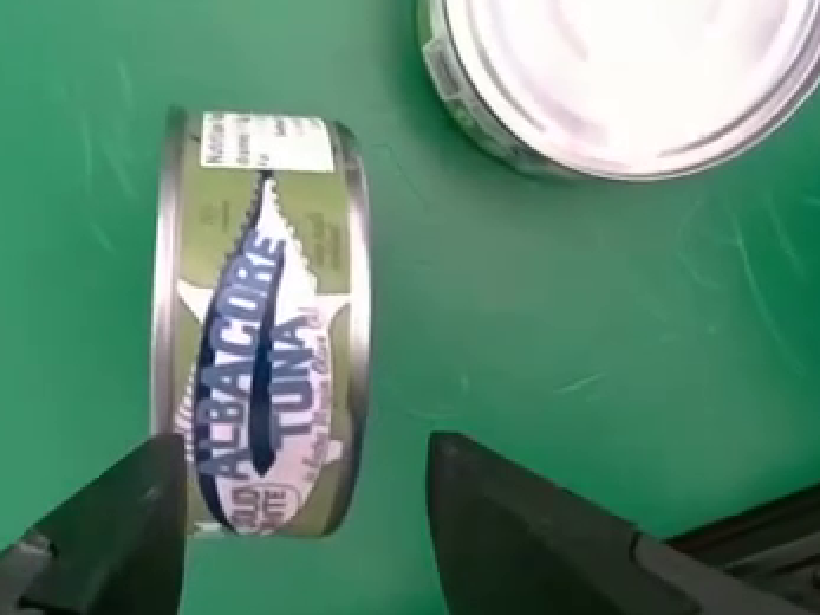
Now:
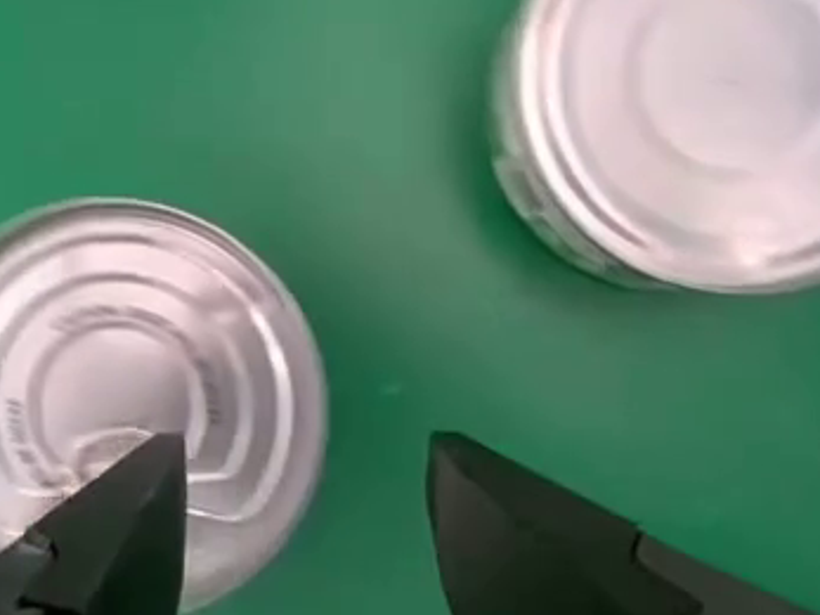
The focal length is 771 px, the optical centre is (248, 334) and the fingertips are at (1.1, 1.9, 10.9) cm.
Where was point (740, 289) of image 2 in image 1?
[630, 176]
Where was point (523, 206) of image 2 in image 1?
[444, 89]
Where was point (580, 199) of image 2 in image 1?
[496, 88]
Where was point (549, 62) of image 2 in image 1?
out of view
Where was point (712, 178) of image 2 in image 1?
[615, 72]
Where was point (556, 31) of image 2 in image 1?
out of view
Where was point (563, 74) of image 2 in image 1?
out of view
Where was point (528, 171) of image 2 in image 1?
[451, 59]
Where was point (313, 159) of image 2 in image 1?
[250, 30]
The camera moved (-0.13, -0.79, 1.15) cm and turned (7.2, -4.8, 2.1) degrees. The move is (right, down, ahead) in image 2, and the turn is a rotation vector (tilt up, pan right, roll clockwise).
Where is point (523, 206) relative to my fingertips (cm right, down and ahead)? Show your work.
Same point in image 1: (444, 89)
Lens distortion: small
With the camera's turn undone = (444, 89) rotated by (-7.2, 4.8, -2.1) degrees = (500, 180)
Shift in y = 180 - 206 = -26 px
Pixels from centre = 180 - 334 = -154 px
Depth = (focal length · move down - pixels from centre · move ahead) / shift = (771 · (-0.79) - (-154) · 1.15) / (-26) = (-609.09 - (-177.1)) / (-26) = -431.99 / (-26) = 16.6 cm
Right of the camera = (x - centre x) · depth / focal length = (523 - 248) · 16.6 / 771 = 5.9 cm
Down from the camera = (y - centre y) · depth / focal length = (206 - 334) · 16.6 / 771 = -2.8 cm
Offset = (right, down, depth) - fingertips = (5.9, -2.8, 16.6) - (1.1, 1.9, 10.9) = (4.8, -4.7, 5.7) cm
Is that point where the fingertips would close? no
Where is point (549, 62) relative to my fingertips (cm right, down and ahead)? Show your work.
Same point in image 1: out of view, so can't triangulate
Depth ≈ 14.9 cm
Right of the camera = (x - centre x) · depth / focal length = (549 - 248) · 14.9 / 771 = 5.8 cm
Down from the camera = (y - centre y) · depth / focal length = (62 - 334) · 14.9 / 771 = -5.3 cm
Offset = (right, down, depth) - fingertips = (5.8, -5.3, 14.9) - (1.1, 1.9, 10.9) = (4.7, -7.2, 4.0) cm
Is that point where the fingertips would close? no
